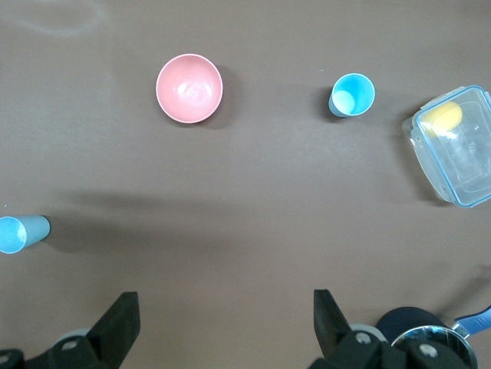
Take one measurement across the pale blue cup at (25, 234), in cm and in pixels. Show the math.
Real size ~ 6.7 cm
Edges: (25, 215), (25, 247)
Size in pixels = 247 - 215 = 32 px
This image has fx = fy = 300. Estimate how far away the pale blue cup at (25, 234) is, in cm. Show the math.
Depth = focal length * real size / size in pixels = 300 * 6.7 / 32 = 62.8 cm
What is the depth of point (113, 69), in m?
0.633
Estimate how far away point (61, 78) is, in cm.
64.2
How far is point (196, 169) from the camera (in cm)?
64.0
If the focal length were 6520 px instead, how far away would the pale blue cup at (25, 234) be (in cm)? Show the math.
Depth = focal length * real size / size in pixels = 6520 * 6.7 / 32 = 1365.1 cm
